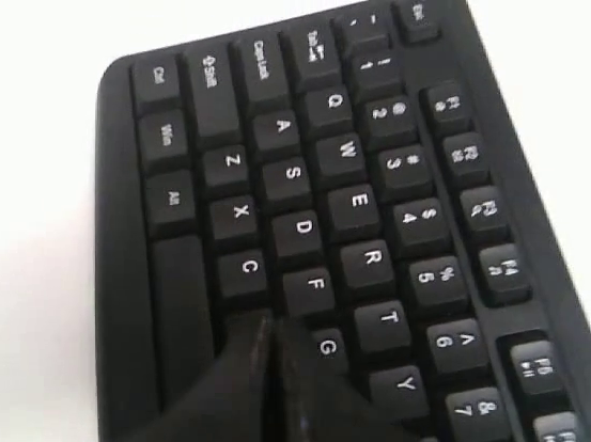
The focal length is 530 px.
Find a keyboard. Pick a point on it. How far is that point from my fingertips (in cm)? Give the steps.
Where the fingertips would meet: at (272, 383), depth ~ 12.0 cm
Keyboard: at (351, 203), depth ~ 16.6 cm
Forward = object depth - fingertip depth = 16.6 - 12.0 = 4.6 cm
Right of the fingertips ~ 2.5 cm
Down from the fingertips ~ -4.4 cm
Straight-line distance = sqrt(forward**2 + right**2 + down**2) = sqrt(4.6**2 + 2.5**2 + (-4.4)**2) = 6.8 cm
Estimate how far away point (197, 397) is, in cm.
8.0
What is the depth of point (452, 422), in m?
0.142
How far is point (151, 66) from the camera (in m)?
0.193
